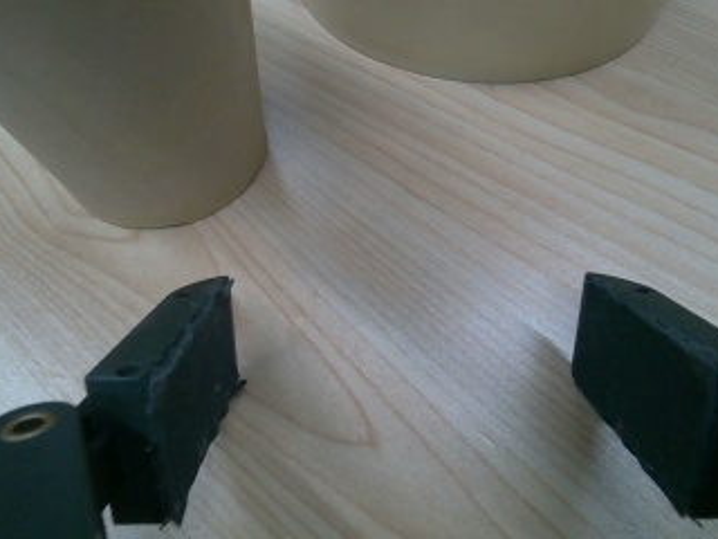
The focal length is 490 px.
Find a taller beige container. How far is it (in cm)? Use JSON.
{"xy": [463, 39], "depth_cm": 13.6}
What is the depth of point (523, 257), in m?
0.118
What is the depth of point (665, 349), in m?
0.067
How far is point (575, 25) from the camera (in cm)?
13.4
